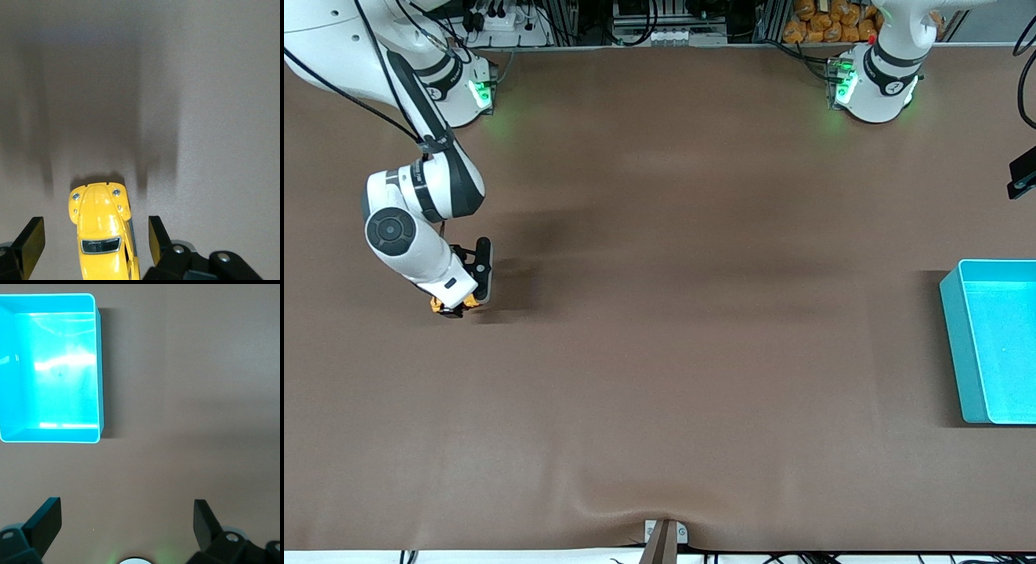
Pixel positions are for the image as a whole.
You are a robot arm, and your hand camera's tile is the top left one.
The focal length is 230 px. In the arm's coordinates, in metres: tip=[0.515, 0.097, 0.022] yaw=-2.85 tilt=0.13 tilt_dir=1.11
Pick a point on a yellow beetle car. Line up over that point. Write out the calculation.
Yellow beetle car: at (102, 228)
Spot straight below the gripper: (96, 222)
Error right in the image ~ 0.005 m
Error up in the image ~ 0.003 m
Image right, in the arm's axes = (cos(yaw), sin(yaw)) = (cos(-2.85), sin(-2.85)) = (-0.958, -0.287)
Image up, in the arm's axes = (-sin(yaw), cos(yaw)) = (0.287, -0.958)
Move = error right * image right + error up * image up = 0.005 * (-0.958, -0.287) + 0.003 * (0.287, -0.958) = (-0.004, -0.004) m
New position = tip + move = (0.515, 0.097) + (-0.004, -0.004) = (0.511, 0.093) m
Length of the move = sqrt((-0.004)**2 + (-0.004)**2) = 0.006 m
Lined up already (within 0.02 m)? 0.006 < 0.02, so yes
